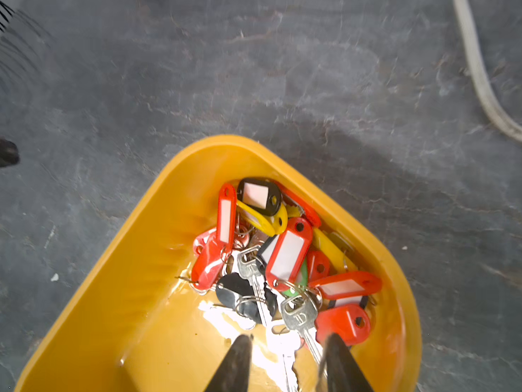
Q1. Calculate the distance from the yellow box at pixel <127, 357> to the red-tagged key at pixel <345, 320>. I need it in inches. Round it.
A1. 8

Q2. distance camera the red-tagged key at pixel <345, 320>
I need it in inches. Round it.
A2. 5

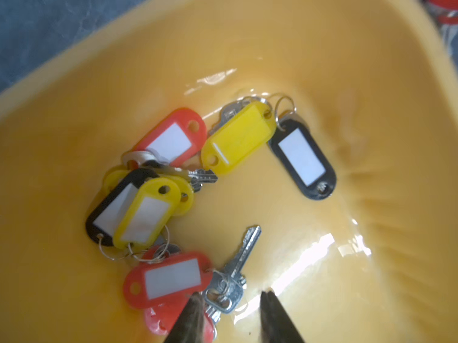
Q3. Calculate the distance from the red key tag at pixel <175, 140> to the black-tagged key at pixel <295, 149>. I need it in inches. Round it.
A3. 3

Q4. distance camera the red key tag at pixel <175, 140>
I need it in inches. Round it.
A4. 4

